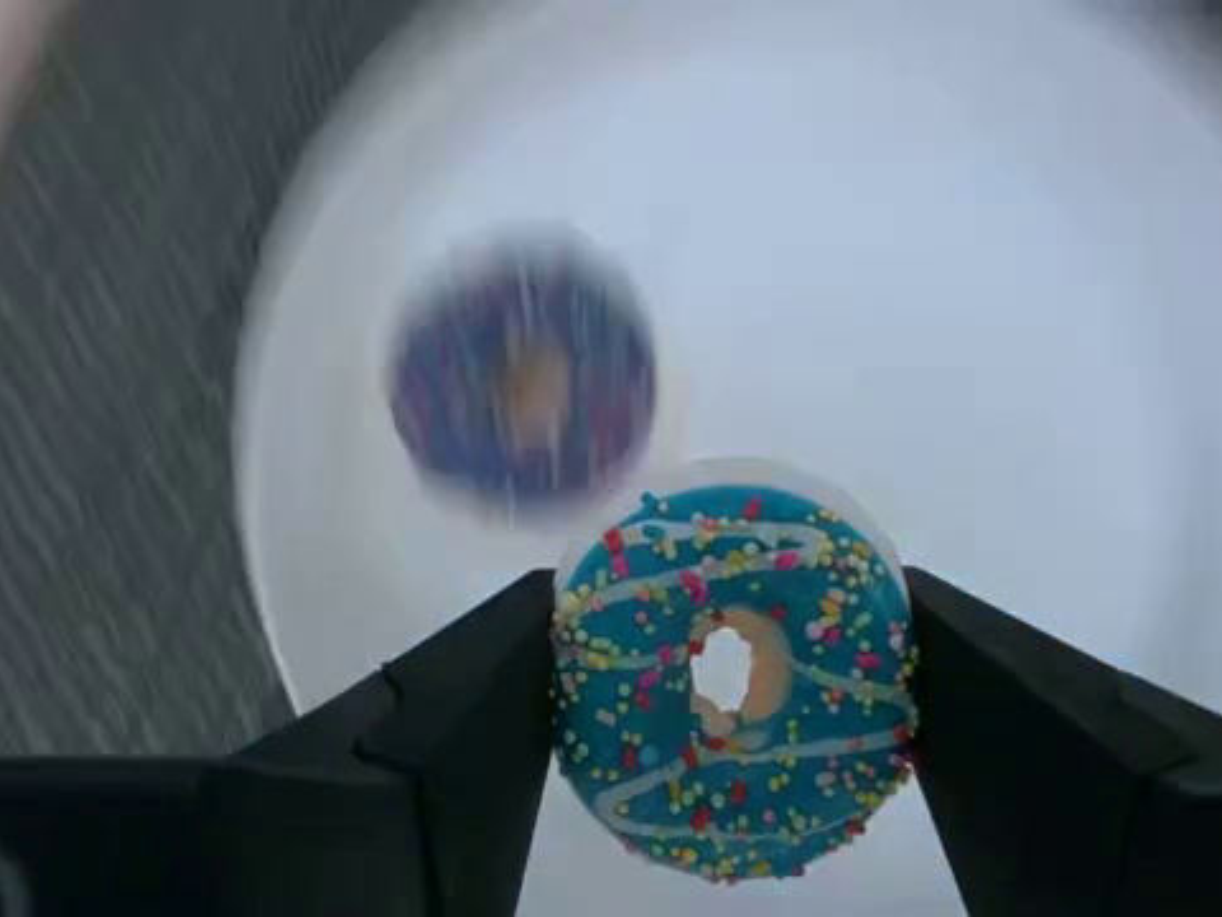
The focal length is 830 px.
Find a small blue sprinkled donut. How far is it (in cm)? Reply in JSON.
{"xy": [731, 790], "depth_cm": 9.0}
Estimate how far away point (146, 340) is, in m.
0.152
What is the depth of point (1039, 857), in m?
0.069
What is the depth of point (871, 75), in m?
0.164
